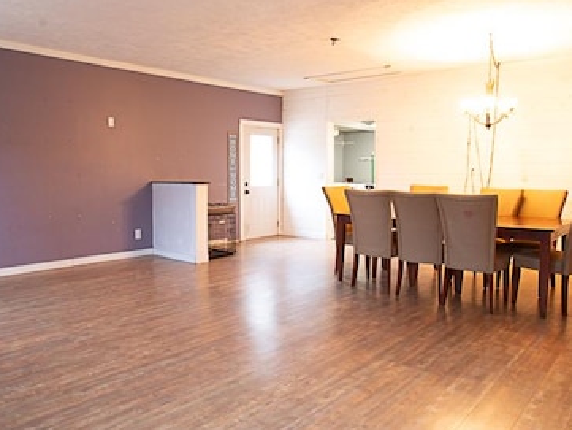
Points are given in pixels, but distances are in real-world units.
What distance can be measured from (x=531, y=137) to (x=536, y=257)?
2599 millimetres

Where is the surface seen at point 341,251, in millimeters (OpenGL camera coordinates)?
(621, -404, -5585)

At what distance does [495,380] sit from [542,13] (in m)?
3.19

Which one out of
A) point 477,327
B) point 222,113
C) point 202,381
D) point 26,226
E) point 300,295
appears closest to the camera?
point 202,381

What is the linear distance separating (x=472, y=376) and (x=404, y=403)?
574mm

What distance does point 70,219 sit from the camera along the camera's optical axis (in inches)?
238

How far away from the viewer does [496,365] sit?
119 inches

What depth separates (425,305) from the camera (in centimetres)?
431

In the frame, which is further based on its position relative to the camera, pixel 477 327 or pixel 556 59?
pixel 556 59

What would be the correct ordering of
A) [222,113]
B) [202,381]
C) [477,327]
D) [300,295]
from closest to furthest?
[202,381], [477,327], [300,295], [222,113]

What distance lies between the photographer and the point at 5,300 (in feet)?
14.7

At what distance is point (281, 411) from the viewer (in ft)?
8.04

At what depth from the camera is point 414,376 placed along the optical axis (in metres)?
2.85

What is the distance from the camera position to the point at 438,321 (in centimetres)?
387

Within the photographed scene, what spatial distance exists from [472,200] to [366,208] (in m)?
1.12

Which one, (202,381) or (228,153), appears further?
(228,153)

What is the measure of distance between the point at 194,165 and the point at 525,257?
4815 mm

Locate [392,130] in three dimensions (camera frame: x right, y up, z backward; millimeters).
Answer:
(1576, 1251, -7366)

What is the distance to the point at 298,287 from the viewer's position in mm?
5000

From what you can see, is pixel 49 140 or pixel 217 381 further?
pixel 49 140

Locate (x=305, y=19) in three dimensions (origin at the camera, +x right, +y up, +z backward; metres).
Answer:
(0.17, 1.75, -4.45)

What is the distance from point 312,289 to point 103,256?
3001mm

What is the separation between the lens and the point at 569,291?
493 cm
